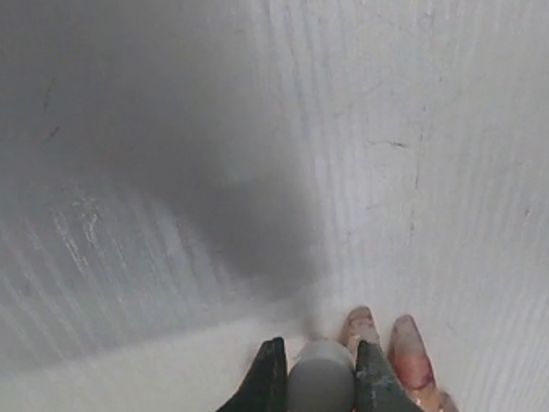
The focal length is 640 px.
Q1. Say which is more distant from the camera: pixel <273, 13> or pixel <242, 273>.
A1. pixel <242, 273>

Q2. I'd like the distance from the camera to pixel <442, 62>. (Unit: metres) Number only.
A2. 0.125

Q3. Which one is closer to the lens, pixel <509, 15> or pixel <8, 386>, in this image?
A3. pixel <509, 15>

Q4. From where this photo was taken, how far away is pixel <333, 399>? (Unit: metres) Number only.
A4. 0.122

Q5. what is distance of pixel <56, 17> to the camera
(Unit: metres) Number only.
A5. 0.103

